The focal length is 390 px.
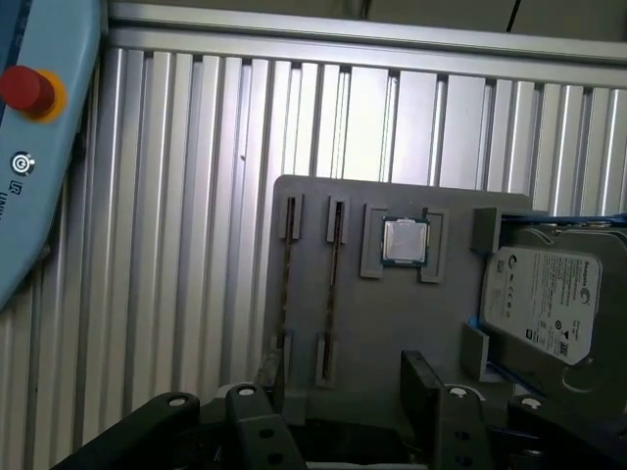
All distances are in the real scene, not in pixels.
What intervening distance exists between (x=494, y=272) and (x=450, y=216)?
53 millimetres

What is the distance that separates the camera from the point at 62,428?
31.7 centimetres

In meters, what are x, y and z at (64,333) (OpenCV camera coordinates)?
(-0.204, 0.077, 0.313)

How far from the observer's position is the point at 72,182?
0.308 m

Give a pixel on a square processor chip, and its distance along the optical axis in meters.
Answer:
(402,242), 0.295 meters

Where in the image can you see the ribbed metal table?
(187, 196)

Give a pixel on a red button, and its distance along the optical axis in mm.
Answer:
(24,88), 247 mm

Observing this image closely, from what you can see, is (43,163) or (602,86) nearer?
(43,163)

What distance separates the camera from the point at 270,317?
308 mm

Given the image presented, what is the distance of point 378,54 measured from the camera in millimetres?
305

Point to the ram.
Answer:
(333, 295)

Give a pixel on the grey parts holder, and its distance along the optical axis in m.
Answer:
(392, 324), 0.308 m

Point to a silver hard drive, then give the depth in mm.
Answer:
(544,299), 227 mm

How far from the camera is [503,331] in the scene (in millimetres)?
268

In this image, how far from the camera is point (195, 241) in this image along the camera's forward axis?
0.311 meters

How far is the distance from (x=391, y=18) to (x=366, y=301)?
230 mm

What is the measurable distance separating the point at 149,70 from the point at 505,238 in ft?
0.995

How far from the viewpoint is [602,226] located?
192 millimetres

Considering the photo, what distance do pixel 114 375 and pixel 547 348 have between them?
0.317m

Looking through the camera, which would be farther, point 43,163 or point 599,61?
point 599,61

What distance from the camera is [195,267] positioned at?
31.2 centimetres

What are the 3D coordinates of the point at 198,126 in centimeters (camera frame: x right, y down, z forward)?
(-9.2, -8.9, 30.7)
